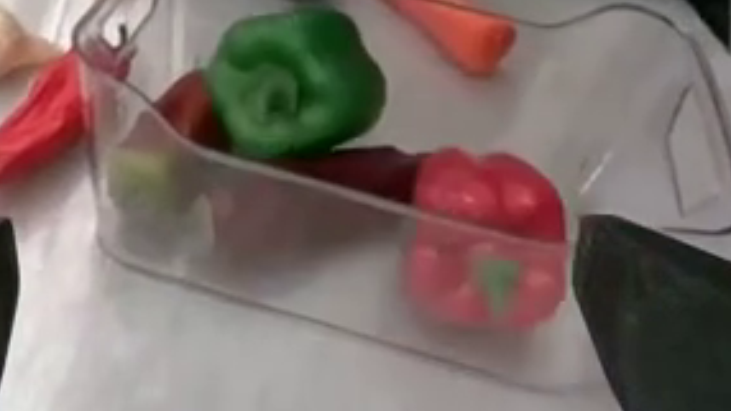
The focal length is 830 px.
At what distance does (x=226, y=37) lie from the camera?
0.38 metres

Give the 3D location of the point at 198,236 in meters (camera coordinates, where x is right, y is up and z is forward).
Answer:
(-0.071, -0.013, 0.343)

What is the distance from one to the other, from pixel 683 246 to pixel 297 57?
0.28 meters

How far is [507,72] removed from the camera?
552 millimetres

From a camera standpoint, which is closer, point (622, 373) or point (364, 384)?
point (622, 373)

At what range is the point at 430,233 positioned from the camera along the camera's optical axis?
31.1cm

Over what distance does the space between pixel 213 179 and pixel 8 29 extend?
196mm

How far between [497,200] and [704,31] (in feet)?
1.27

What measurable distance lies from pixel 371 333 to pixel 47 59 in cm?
24.6

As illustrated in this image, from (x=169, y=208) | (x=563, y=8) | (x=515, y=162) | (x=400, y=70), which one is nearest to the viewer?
(x=169, y=208)

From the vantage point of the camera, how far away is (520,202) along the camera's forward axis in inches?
13.55

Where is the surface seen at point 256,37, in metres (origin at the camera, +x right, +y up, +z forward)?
(-0.050, 0.077, 0.373)

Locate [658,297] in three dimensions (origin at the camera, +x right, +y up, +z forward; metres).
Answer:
(0.031, -0.010, 0.097)

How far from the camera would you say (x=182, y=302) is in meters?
0.36

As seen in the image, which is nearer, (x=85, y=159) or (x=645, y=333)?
(x=645, y=333)

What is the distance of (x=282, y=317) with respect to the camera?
36.4 cm

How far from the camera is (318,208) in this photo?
316 millimetres

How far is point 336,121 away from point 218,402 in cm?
12.9

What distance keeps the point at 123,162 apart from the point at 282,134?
0.255ft

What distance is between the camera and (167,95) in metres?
0.40

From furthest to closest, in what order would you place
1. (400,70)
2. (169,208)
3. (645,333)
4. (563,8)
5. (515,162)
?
1. (563,8)
2. (400,70)
3. (515,162)
4. (169,208)
5. (645,333)

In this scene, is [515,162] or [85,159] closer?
[515,162]

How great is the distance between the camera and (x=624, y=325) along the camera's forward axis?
104 mm
